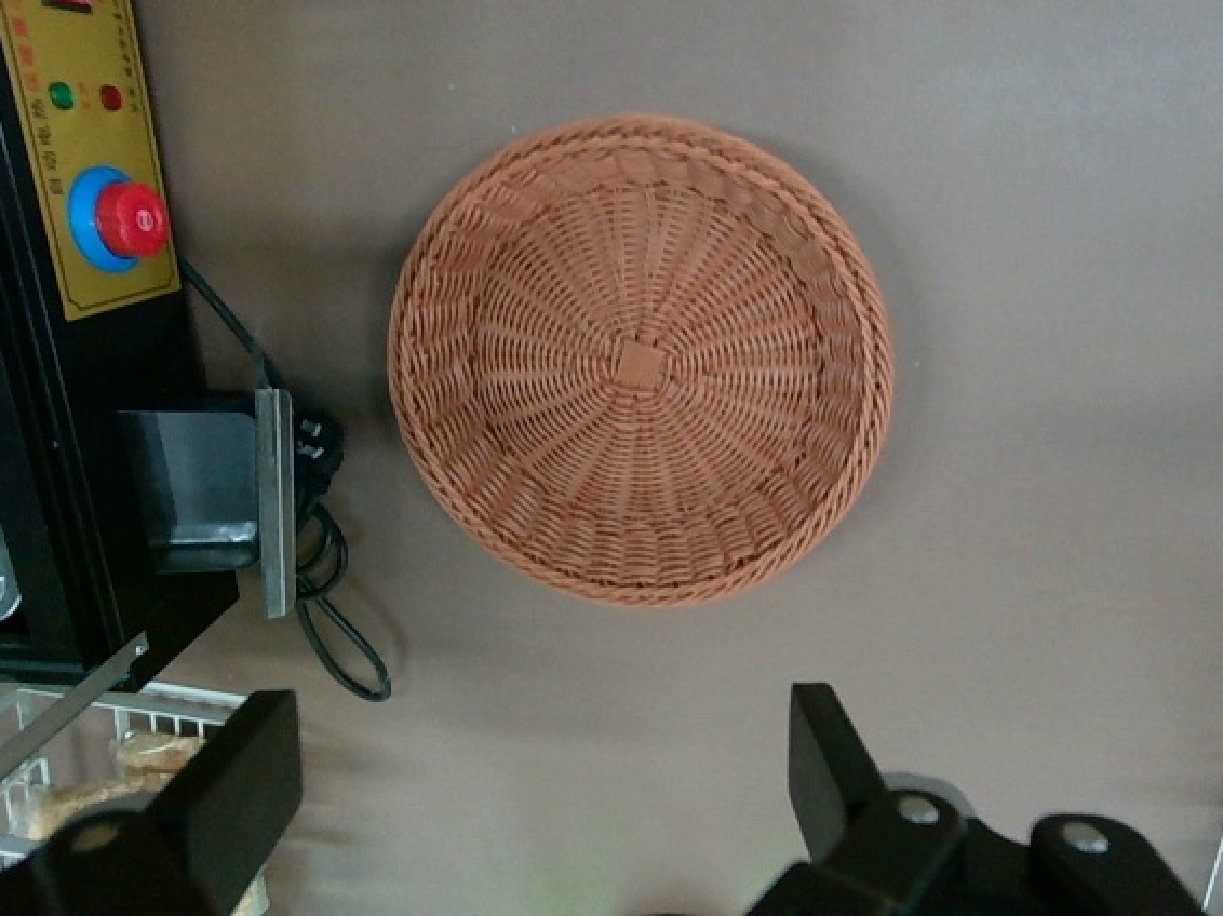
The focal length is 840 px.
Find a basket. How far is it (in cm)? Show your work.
Position in the image: (640, 338)
Edges: (390, 360), (891, 360)
Apparent size = 891 - 390 = 501 px
Real size ~ 28.8 cm
Distance from the camera = focal length * real size / apparent size = 840 * 28.8 / 501 = 48.3 cm
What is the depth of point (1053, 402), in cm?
51.8
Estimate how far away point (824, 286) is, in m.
0.472
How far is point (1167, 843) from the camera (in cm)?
61.7
